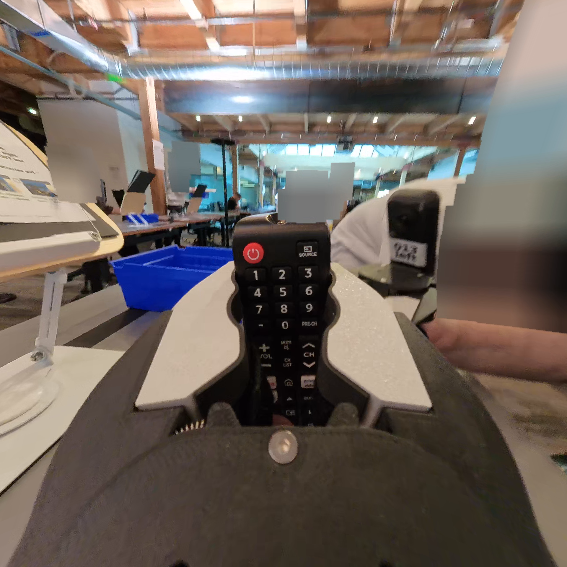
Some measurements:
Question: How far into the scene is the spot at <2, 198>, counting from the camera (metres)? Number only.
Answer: 0.242

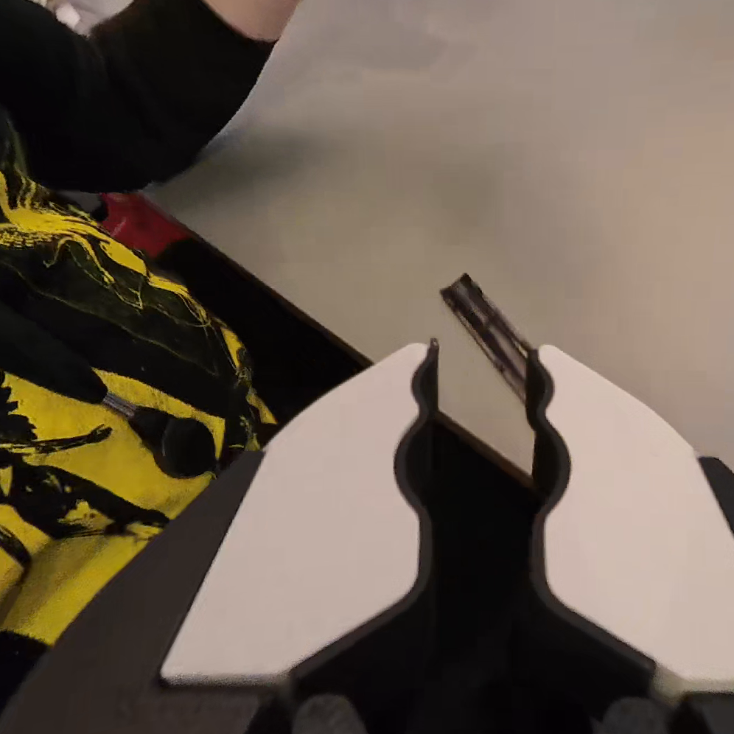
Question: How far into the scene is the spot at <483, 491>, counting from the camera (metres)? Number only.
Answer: 0.308

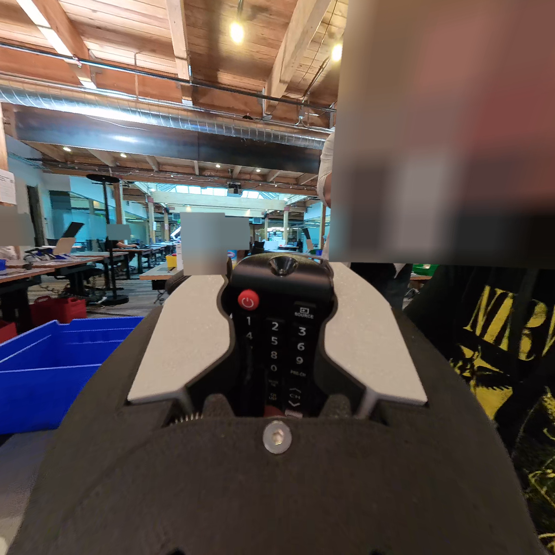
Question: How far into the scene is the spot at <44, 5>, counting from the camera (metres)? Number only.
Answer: 2.194

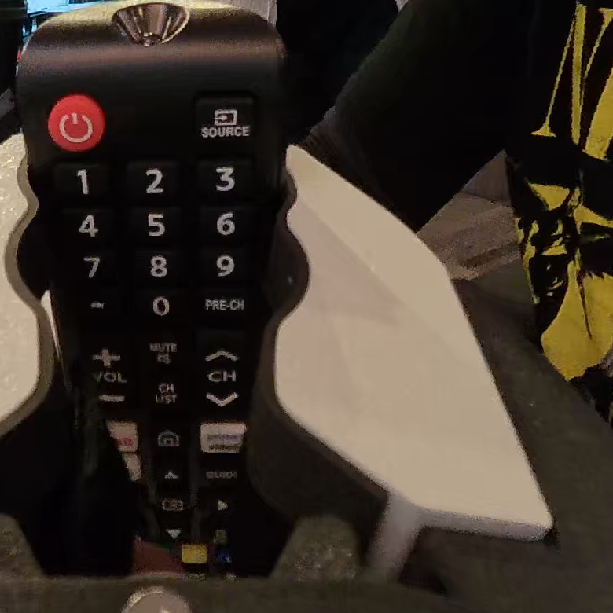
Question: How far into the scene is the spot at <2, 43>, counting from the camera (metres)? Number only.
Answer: 1.887

